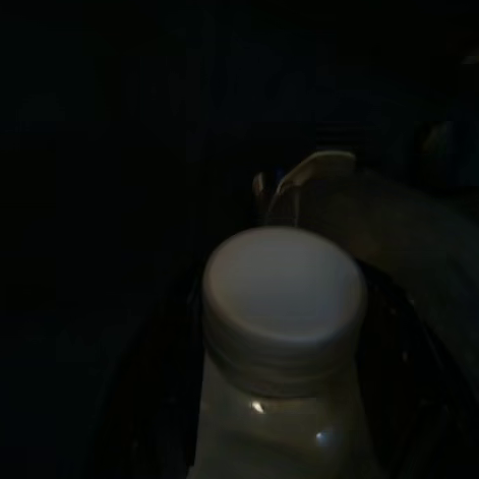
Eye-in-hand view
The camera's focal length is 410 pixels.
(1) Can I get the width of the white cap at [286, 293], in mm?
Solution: Around 32 millimeters across.
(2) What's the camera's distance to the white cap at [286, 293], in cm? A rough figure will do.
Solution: 9 centimeters from the camera.
